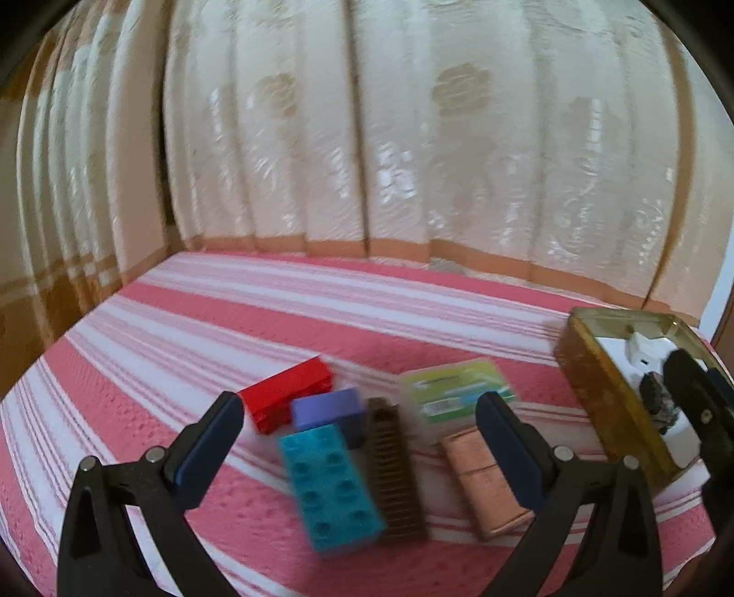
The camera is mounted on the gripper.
The camera sees the spot at (x=423, y=294) at a depth of 13.3 inches.
Measured from the camera, the spot at (x=186, y=109) is 12.4 inches away.
The z-distance from the camera to the spot at (x=249, y=159) is 14.1 inches.
Taking depth into account, the spot at (x=423, y=294) and the spot at (x=430, y=245) are 4.0 inches apart.
In the comparison between the spot at (x=478, y=509) and the spot at (x=553, y=193), the closer to the camera is the spot at (x=478, y=509).
